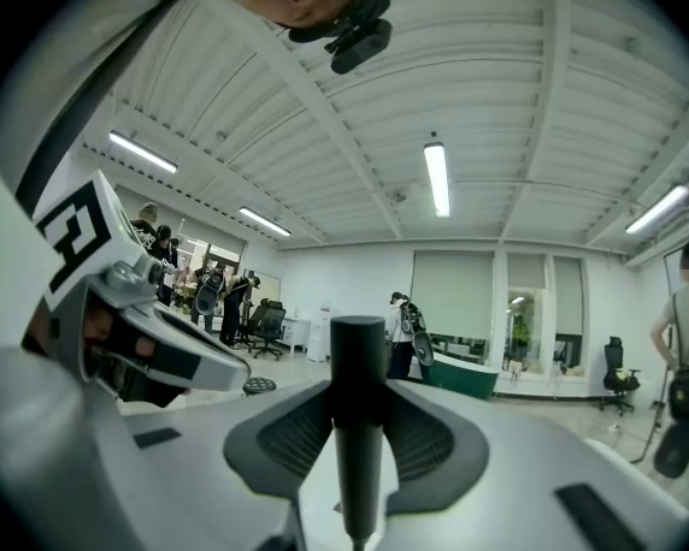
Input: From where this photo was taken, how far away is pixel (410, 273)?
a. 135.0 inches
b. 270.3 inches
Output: a
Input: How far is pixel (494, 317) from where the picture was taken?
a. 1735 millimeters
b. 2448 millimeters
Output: b
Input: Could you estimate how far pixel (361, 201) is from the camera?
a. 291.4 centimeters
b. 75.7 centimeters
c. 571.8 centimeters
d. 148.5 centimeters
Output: a
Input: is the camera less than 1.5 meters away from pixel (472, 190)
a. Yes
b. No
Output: b
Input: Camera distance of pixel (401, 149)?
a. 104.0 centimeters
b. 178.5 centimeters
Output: b
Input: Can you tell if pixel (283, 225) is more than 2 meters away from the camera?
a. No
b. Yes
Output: b
